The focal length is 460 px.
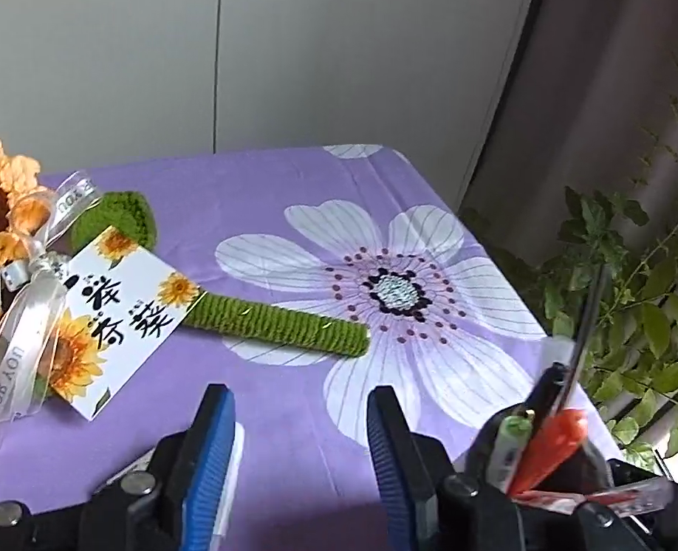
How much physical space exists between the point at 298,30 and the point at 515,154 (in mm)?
525

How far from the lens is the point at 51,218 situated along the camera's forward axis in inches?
10.31

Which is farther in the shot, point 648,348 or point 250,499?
point 648,348

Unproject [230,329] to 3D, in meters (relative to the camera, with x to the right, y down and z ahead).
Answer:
(-0.069, 0.034, 0.281)

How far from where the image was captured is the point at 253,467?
23.3cm

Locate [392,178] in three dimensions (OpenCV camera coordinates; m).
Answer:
(0.057, -0.102, 0.467)

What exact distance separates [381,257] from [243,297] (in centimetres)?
12.4

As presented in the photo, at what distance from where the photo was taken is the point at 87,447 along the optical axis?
0.217m

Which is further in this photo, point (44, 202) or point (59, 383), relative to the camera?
point (44, 202)

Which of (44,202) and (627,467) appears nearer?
(627,467)

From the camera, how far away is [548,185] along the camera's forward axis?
81.2cm

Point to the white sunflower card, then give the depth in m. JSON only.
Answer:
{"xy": [116, 318], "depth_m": 0.251}

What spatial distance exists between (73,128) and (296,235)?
1.349 feet

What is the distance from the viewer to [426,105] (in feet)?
2.517

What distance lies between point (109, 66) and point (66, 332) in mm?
434

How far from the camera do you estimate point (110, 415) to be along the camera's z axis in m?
0.234

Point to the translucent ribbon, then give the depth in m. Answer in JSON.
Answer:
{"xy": [8, 378], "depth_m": 0.192}

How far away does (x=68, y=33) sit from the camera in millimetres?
441

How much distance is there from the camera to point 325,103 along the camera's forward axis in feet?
2.263
